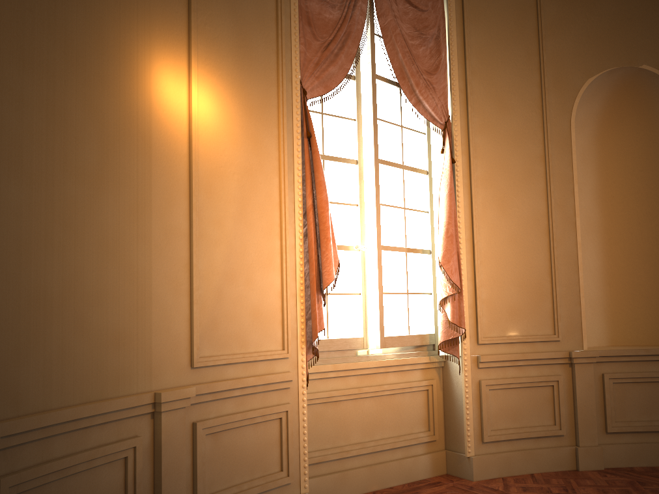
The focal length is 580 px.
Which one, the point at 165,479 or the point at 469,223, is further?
the point at 469,223

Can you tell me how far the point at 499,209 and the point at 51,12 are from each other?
320 centimetres

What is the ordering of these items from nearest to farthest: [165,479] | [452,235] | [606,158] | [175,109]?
[165,479] → [175,109] → [452,235] → [606,158]

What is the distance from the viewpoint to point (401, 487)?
155 inches

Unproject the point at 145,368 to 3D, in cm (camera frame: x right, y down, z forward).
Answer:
(-82, 54, 259)

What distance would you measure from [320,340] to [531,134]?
7.66 ft

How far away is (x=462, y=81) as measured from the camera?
4.42 metres

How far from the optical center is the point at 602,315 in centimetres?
480

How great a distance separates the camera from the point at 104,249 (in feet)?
8.04

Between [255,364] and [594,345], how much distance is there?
3.05m

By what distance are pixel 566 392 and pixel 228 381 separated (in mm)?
2714

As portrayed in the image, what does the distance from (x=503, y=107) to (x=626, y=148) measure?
4.35ft

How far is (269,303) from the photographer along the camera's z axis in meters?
3.31

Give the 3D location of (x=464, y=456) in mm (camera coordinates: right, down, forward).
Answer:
(979, 1521, 4086)

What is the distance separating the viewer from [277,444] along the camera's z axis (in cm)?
324

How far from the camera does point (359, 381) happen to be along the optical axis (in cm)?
396

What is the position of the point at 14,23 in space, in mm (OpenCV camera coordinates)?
(-1106, -784, 2126)

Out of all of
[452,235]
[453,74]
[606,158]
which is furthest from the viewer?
[606,158]

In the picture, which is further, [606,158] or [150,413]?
[606,158]

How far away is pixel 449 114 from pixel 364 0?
40.3 inches

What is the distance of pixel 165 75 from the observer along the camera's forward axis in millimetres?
2869

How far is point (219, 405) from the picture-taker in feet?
9.72

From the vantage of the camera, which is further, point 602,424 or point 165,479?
point 602,424
